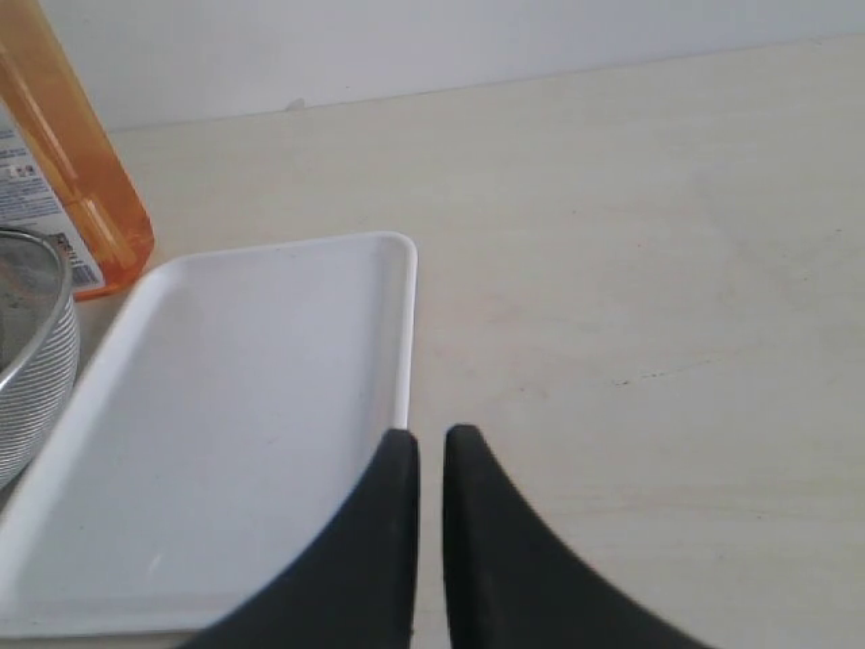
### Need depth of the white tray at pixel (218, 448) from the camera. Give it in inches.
about 13.9 inches

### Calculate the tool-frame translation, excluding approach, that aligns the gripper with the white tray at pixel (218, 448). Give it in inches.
4.3 inches left, 4.9 inches down

